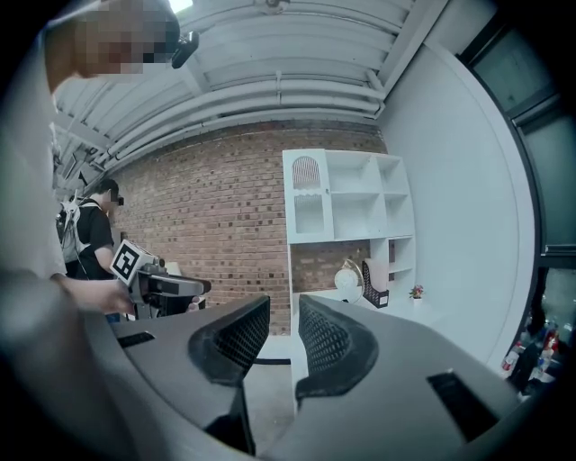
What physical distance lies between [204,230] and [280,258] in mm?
781

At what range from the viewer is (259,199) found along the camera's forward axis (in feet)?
4.004

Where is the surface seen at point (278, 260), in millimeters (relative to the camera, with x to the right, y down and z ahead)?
(-53, 287, 1181)

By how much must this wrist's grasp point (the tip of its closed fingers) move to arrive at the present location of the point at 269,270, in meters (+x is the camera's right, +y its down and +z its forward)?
(-0.127, 0.325, 1.071)

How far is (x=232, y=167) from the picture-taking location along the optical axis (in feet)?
4.095

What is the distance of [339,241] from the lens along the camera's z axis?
3.846 feet

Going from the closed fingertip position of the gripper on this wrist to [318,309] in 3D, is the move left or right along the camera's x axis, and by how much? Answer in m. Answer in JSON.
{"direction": "right", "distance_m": 0.030}

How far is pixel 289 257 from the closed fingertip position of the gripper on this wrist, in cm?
77.9

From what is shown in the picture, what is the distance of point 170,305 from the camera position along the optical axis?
0.652 ft

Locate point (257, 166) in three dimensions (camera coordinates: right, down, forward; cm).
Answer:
(-26.0, -60.8, 124.3)

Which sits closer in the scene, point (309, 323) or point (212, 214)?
point (309, 323)

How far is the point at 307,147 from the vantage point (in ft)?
4.095

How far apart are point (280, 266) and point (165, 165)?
1.844 meters

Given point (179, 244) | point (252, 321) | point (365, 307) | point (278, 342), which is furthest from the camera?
point (179, 244)

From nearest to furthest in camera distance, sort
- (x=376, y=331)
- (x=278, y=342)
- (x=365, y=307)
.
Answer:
(x=376, y=331), (x=365, y=307), (x=278, y=342)

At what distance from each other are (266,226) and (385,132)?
1.745 metres

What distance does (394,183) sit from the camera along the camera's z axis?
0.982 metres

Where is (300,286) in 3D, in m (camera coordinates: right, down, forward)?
(0.141, 0.526, 1.157)

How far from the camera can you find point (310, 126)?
1271 millimetres

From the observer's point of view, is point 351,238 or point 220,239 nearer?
point 351,238

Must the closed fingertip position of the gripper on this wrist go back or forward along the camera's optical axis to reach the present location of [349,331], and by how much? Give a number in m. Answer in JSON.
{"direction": "back", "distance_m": 0.052}

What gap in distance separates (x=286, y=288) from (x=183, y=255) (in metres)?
1.102

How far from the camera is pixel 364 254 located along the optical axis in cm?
115.9

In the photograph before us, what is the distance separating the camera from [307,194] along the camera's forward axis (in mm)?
872

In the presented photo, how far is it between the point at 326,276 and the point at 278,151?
1287mm

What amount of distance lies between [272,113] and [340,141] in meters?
0.775
